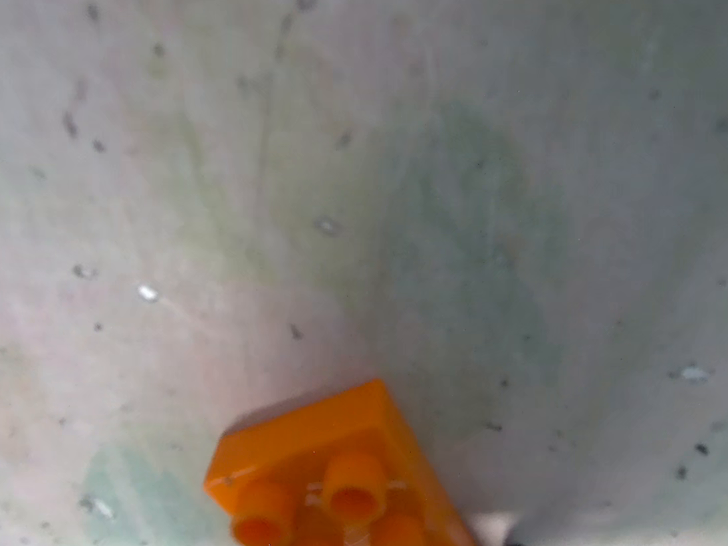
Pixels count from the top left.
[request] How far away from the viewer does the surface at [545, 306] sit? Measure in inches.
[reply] about 2.5 in
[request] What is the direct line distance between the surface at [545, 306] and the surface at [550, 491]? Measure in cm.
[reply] about 3.9 cm
